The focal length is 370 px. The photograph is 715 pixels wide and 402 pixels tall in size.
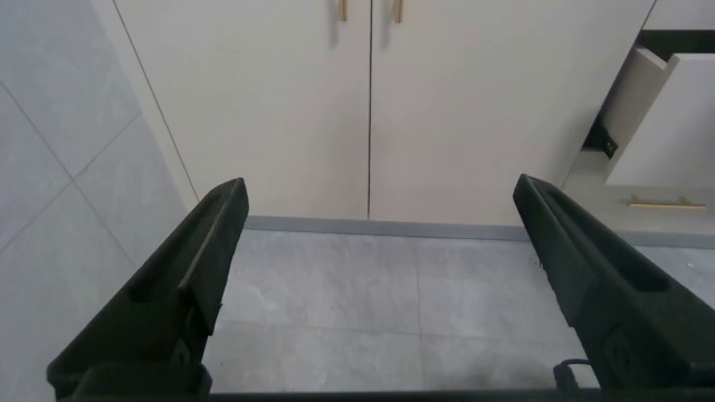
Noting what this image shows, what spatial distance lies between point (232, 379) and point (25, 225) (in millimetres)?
454

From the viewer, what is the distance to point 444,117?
678mm

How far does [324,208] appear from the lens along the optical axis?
34.06 inches

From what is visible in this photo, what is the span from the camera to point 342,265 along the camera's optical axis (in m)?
0.913

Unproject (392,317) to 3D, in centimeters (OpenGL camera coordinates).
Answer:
(8.1, -25.7, -81.6)

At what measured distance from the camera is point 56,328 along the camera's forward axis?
51.2 centimetres

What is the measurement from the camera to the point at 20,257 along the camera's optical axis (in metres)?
0.454

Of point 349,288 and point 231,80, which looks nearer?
point 231,80

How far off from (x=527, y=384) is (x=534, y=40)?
64.2 centimetres

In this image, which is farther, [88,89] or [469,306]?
[469,306]

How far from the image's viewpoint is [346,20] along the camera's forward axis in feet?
1.848

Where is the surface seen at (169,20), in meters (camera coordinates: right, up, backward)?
(-0.301, 0.295, -0.575)

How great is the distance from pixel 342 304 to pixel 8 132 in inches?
25.47

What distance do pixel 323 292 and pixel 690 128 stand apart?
29.44 inches

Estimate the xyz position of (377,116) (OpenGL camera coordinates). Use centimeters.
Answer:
(3.8, 16.5, -68.3)

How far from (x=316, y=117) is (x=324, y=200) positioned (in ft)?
0.726

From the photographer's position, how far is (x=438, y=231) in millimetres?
954

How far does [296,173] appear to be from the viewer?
79.2 cm

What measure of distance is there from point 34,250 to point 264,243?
0.517m

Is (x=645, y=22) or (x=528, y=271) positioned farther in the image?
(x=528, y=271)

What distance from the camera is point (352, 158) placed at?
2.482 ft
